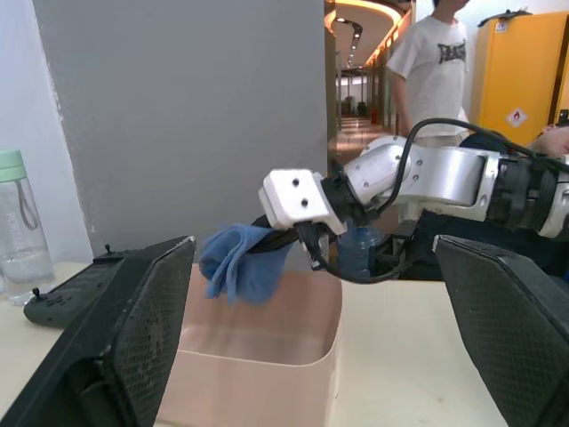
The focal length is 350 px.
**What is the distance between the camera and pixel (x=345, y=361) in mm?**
401 millimeters.

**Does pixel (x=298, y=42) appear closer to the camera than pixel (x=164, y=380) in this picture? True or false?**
False.

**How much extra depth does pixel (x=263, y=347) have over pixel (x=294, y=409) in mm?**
140 millimeters.

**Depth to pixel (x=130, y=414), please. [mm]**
62 millimeters.

